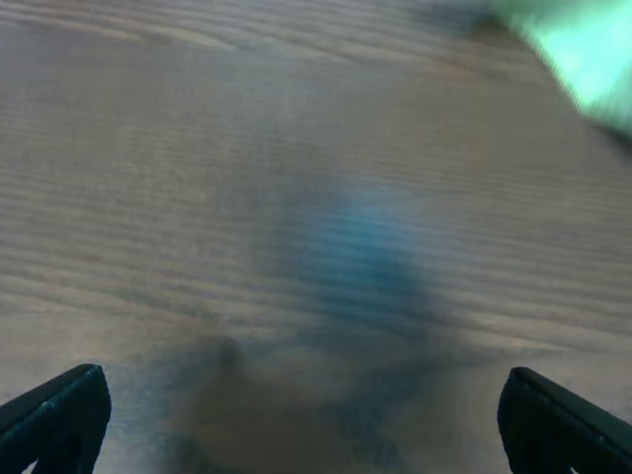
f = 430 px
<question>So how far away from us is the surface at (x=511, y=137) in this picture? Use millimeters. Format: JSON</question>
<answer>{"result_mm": 262}</answer>
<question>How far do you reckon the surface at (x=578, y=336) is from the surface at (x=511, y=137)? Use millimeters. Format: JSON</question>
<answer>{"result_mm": 122}</answer>
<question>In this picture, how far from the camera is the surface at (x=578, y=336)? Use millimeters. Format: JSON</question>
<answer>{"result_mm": 203}</answer>
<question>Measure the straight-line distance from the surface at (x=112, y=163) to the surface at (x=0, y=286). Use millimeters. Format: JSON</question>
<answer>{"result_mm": 78}</answer>
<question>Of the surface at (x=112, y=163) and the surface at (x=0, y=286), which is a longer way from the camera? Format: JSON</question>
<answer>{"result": "surface at (x=112, y=163)"}</answer>
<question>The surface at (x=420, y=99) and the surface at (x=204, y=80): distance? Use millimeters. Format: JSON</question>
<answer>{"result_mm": 133}</answer>
